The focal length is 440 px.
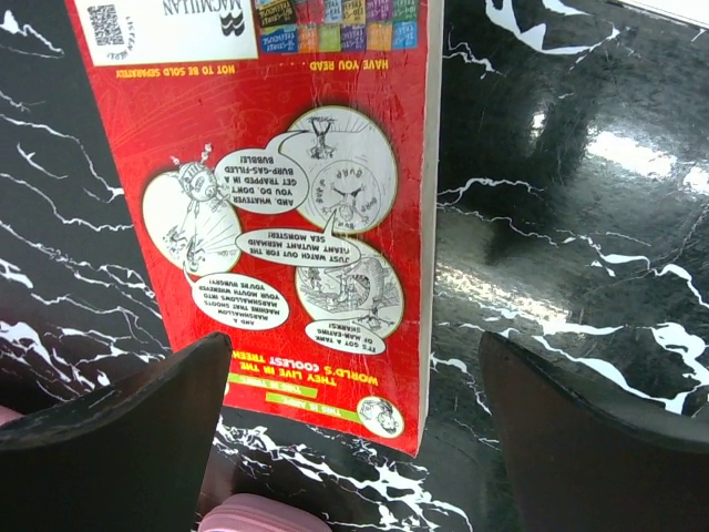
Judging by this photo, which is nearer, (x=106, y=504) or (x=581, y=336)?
(x=106, y=504)

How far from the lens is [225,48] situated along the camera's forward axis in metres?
0.14

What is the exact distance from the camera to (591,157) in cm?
14.4

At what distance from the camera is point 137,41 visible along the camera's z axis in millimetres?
146

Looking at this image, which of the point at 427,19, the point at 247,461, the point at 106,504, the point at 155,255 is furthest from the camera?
the point at 247,461

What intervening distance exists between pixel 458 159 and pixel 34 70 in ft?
0.59

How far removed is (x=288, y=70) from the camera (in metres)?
0.14

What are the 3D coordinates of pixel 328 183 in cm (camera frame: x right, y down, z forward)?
(-1.1, -3.0, 15.1)

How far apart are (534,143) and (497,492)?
184 millimetres

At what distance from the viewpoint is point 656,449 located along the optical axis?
6.2 centimetres

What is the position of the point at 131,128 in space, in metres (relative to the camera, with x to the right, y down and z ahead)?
(-0.087, -0.054, 0.164)

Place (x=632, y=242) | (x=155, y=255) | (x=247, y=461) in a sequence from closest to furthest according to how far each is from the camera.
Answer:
1. (x=632, y=242)
2. (x=155, y=255)
3. (x=247, y=461)

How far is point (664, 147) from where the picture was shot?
13.7 centimetres

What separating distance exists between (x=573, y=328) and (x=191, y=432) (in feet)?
0.48

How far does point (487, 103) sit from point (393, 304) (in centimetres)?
7.7

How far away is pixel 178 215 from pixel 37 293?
142 mm

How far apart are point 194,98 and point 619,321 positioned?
17.9cm

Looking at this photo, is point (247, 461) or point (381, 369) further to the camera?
point (247, 461)

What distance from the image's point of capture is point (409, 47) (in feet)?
0.40

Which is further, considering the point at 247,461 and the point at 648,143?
the point at 247,461

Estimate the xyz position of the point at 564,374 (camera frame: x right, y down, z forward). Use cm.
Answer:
(4.7, 2.4, 9.9)

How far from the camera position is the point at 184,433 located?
0.10 meters

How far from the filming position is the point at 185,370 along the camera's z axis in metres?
0.11
